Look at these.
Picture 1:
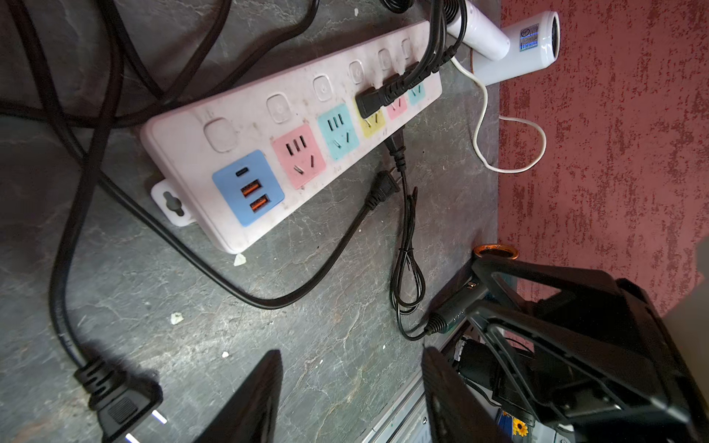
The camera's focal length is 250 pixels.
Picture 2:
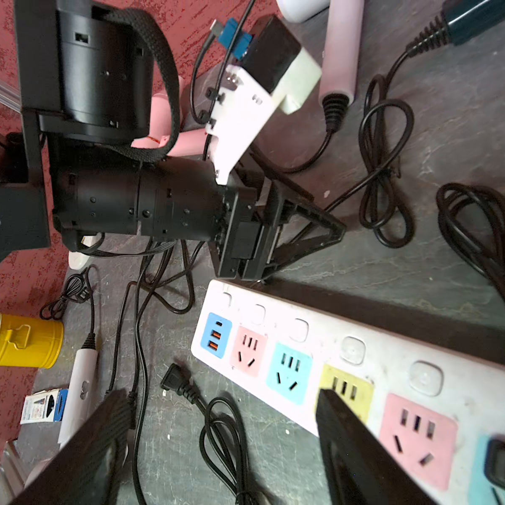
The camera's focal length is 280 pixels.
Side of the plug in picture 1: left.
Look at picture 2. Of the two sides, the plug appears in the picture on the left.
